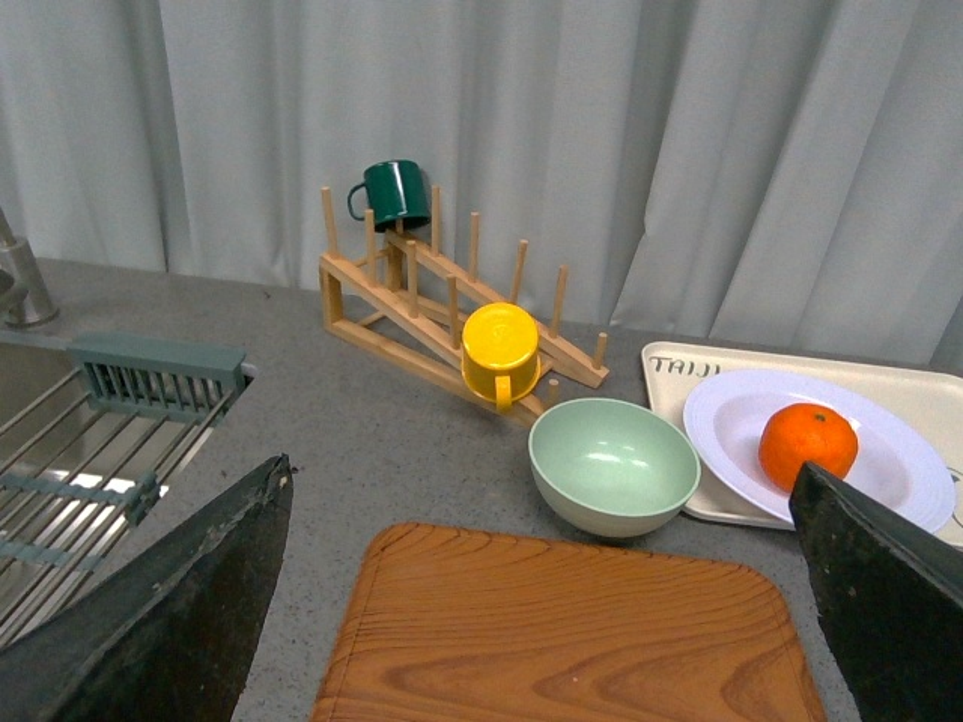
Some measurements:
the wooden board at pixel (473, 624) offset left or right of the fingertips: 0.6 inches left
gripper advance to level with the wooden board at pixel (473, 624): 7.1 inches
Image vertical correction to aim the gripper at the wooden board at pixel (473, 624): down
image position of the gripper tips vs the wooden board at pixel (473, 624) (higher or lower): higher
